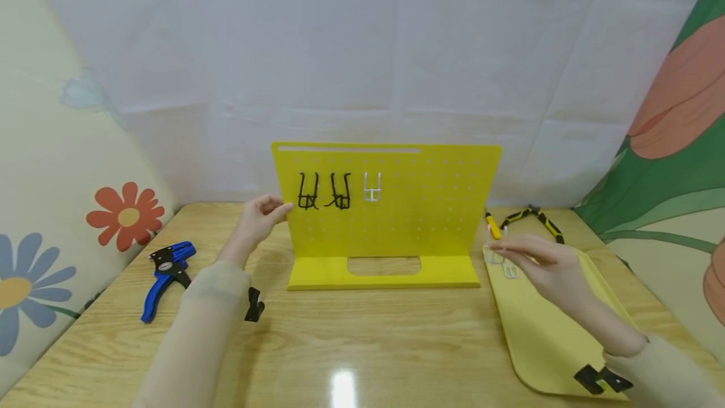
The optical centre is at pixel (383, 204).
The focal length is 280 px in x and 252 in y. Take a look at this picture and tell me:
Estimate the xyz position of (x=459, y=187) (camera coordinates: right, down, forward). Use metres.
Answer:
(0.135, -0.033, 0.490)

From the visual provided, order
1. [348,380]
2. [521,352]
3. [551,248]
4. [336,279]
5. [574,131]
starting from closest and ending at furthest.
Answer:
[551,248] → [348,380] → [521,352] → [336,279] → [574,131]

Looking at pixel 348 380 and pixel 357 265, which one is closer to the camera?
pixel 348 380

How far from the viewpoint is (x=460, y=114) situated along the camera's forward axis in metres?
0.580

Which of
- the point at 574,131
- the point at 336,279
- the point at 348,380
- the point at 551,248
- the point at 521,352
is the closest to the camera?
the point at 551,248

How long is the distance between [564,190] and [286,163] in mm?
653

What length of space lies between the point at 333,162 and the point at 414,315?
314 millimetres

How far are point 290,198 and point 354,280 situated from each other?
0.671 feet

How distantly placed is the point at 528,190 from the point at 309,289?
57.2 cm

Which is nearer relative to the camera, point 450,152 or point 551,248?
point 551,248

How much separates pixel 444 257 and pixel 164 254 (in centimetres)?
54.9

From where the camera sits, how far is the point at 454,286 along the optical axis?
523 mm

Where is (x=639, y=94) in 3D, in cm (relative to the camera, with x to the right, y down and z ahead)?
(50.8, -24.2, 54.9)

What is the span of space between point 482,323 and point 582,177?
0.465m

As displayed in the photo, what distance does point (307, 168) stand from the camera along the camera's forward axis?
0.442m

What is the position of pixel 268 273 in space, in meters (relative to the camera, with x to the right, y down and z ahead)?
(-0.218, 0.144, 0.521)

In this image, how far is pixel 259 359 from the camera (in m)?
0.400

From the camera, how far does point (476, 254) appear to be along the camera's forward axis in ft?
1.914

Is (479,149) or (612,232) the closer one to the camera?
(479,149)

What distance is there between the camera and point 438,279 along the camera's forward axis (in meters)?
0.535

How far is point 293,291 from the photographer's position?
1.622 ft

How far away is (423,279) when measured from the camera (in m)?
0.533

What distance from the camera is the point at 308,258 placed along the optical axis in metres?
0.556
